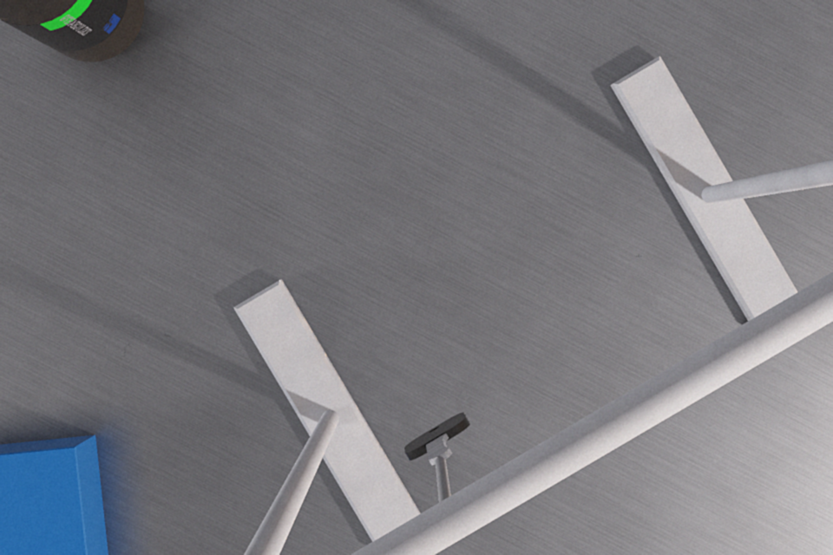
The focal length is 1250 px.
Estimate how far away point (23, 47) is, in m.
0.699
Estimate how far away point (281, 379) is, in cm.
69.1
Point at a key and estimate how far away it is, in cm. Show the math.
Pixel: (436, 439)
Edge pixels: (411, 460), (468, 426)
Span in pixels = √((468 - 411)² + (460 - 426)²) = 66 px
Physical span ≈ 2.1 cm
Depth = focal length × physical span / span in pixels = 1250 × 2.1 / 66 = 39.8 cm
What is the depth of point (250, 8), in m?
0.698
